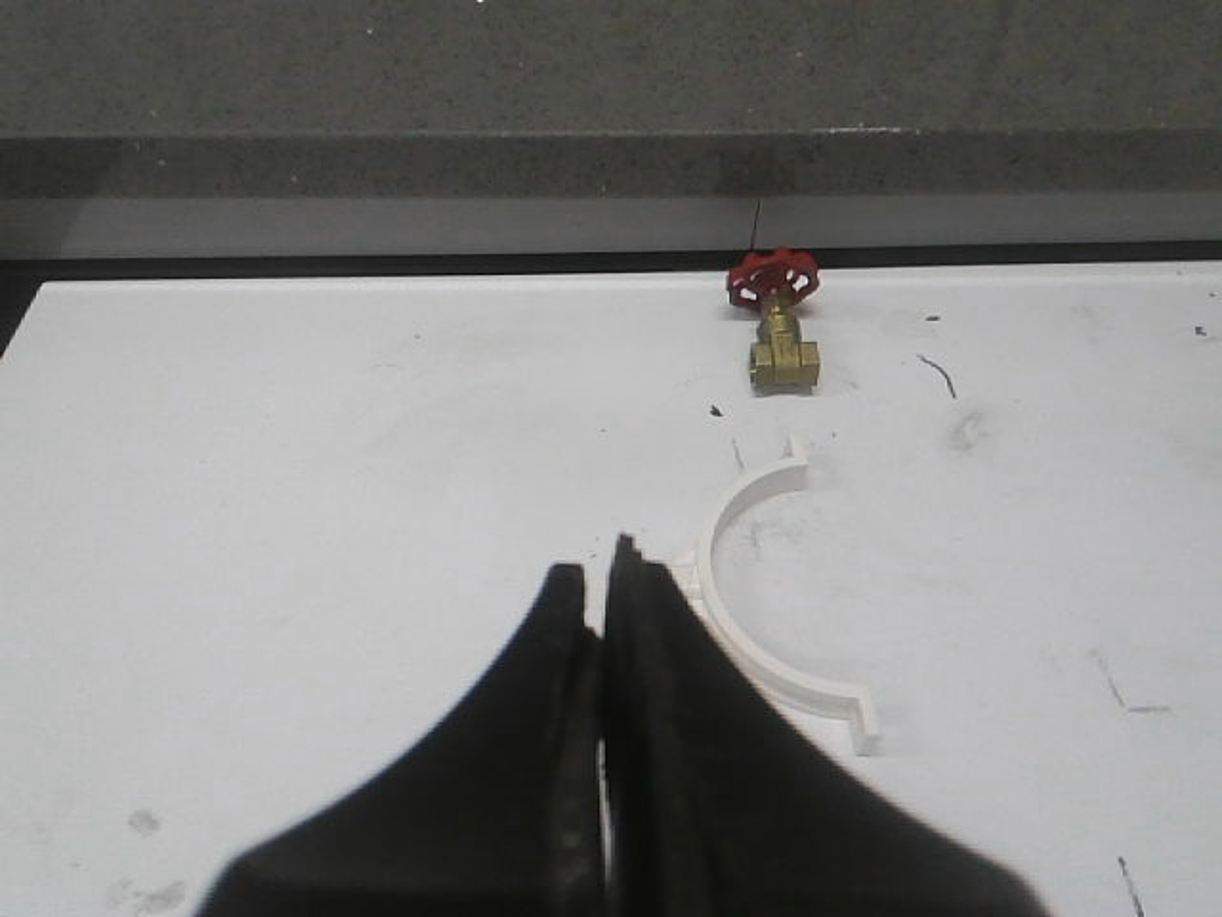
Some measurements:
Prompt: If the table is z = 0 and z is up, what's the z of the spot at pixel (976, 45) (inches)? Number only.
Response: 3.7

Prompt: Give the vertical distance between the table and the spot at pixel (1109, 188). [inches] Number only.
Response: 2.2

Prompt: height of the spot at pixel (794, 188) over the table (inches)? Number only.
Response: 2.3

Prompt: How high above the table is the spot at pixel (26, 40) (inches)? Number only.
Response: 3.6

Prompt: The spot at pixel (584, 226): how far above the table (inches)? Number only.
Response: 1.1

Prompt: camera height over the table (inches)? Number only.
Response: 14.3

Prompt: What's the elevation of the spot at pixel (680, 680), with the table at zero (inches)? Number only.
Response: 11.0

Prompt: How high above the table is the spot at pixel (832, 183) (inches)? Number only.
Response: 2.4

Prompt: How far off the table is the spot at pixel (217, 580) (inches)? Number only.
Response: 0.0

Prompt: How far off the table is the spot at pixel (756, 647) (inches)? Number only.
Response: 0.0

